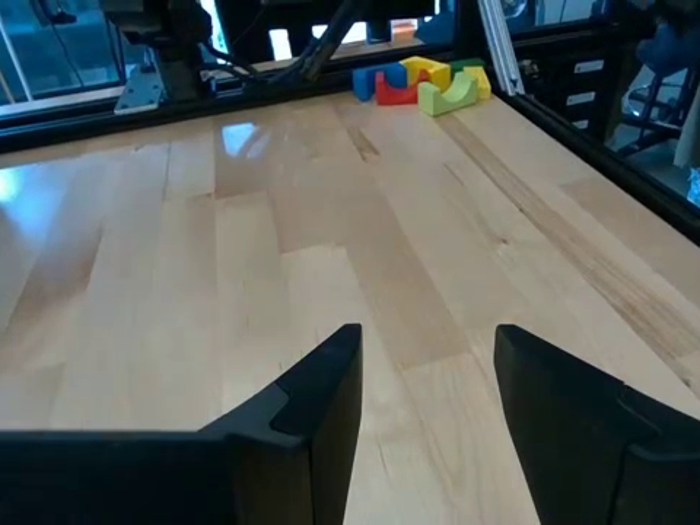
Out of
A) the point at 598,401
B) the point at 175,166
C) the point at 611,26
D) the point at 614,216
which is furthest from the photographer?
the point at 611,26

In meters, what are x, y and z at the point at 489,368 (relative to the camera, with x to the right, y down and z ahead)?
(0.077, 0.059, 0.257)

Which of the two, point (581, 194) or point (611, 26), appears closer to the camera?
point (581, 194)

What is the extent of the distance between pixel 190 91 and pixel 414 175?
31.7cm

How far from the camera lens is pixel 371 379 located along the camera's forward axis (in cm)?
26.0

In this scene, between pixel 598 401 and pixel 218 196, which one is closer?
pixel 598 401

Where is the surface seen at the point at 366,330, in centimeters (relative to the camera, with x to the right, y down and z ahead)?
(1.1, 4.2, 28.9)

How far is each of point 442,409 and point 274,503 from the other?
208 mm

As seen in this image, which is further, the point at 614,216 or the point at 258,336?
the point at 614,216

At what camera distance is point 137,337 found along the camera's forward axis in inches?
12.04

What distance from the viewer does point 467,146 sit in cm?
45.8

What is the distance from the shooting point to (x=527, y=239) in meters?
0.34

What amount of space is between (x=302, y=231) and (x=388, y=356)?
144 mm

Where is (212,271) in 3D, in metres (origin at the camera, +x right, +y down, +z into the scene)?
(-0.100, 0.007, 0.349)

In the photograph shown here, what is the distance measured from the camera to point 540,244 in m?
0.33

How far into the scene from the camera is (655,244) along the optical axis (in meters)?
0.32

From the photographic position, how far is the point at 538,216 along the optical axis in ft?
1.18

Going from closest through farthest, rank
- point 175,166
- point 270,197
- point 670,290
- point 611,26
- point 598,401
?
point 598,401 < point 670,290 < point 270,197 < point 175,166 < point 611,26

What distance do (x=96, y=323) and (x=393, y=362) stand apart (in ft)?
0.66

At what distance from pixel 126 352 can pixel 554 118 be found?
1.485 feet

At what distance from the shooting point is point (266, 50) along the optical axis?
860mm

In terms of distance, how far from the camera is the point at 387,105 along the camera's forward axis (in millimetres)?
552

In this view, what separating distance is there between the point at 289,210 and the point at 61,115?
379 millimetres
